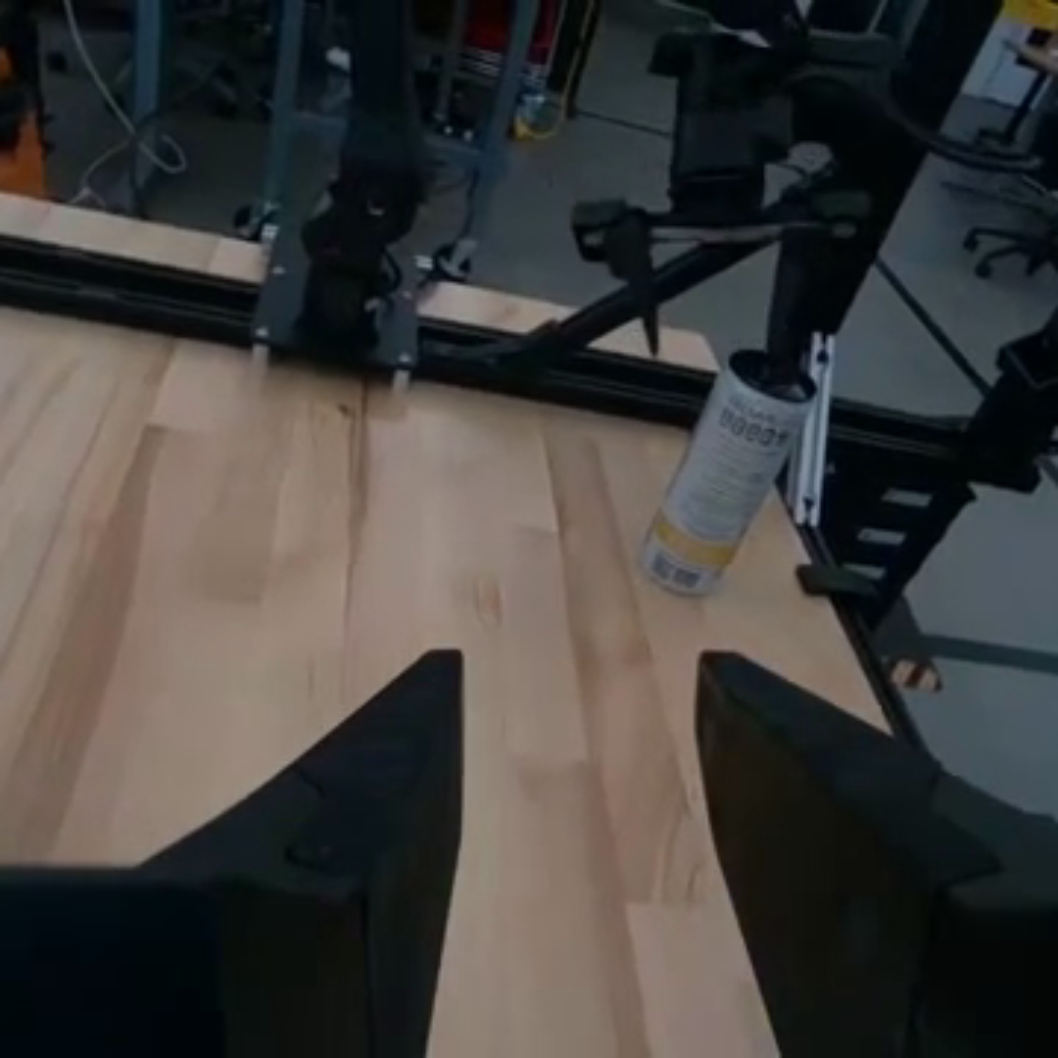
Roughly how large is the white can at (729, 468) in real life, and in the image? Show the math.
True size ≈ 15.3 cm
Opposite edges: (675, 589), (772, 374)
Apparent size = √((772 − 675)² + (589 − 374)²) = 236 px
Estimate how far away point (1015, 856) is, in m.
0.062
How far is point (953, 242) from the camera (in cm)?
447.3
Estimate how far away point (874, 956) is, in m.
0.067
